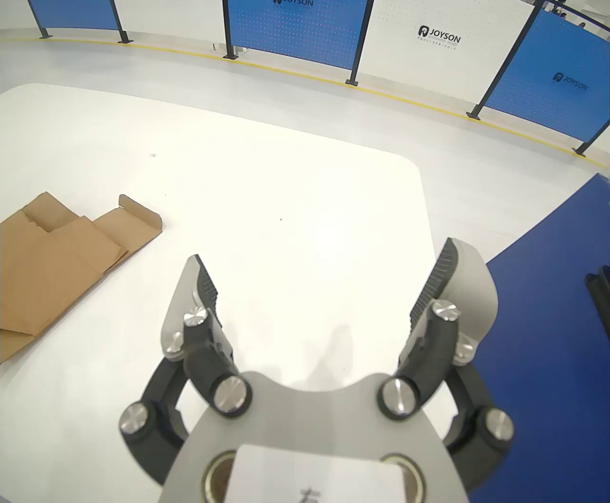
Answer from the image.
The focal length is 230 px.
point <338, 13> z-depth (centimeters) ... 222
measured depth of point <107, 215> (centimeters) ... 28
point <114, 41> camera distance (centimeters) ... 273
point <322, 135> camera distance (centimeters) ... 191
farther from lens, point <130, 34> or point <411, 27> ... point <130, 34>
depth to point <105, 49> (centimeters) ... 252
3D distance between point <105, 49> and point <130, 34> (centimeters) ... 41
